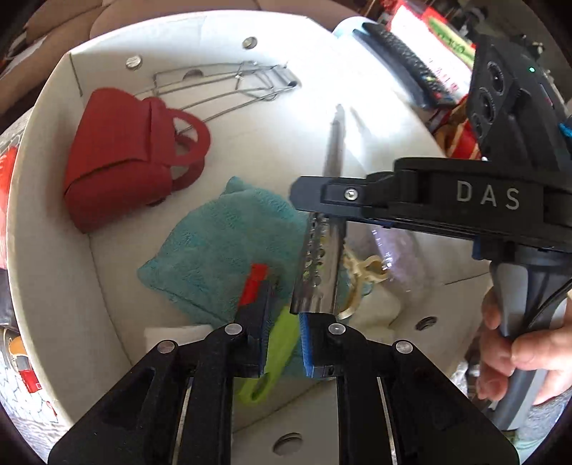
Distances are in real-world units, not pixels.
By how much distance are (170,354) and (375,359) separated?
0.246 ft

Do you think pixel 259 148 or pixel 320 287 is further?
pixel 259 148

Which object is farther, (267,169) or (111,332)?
(267,169)

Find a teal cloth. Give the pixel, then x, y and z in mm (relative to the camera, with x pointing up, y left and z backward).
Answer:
[222, 243], at (-10, 47, -162)

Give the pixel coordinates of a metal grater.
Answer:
[319, 264]

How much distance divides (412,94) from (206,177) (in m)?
0.251

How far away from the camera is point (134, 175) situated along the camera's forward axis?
139mm

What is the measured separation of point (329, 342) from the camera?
2.98 inches

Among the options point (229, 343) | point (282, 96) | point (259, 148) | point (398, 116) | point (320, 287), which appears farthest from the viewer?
point (282, 96)

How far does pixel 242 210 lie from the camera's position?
0.172 meters

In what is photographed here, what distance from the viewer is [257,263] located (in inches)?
6.52

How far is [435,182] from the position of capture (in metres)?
0.068

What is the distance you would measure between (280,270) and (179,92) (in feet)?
0.822

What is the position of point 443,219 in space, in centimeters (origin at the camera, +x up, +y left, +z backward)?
(0.4, -5.9, -6.6)

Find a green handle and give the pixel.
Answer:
(275, 353)

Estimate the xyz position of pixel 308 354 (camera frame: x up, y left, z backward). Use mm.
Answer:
(-46, -9, -73)

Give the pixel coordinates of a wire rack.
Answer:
(222,85)

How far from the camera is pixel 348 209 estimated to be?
96 mm

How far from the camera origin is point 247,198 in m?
0.174

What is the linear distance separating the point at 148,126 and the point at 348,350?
0.208 m

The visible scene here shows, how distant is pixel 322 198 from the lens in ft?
0.340

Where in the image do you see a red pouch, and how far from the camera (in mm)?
(118,157), 123 mm

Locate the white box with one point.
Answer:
(47, 222)
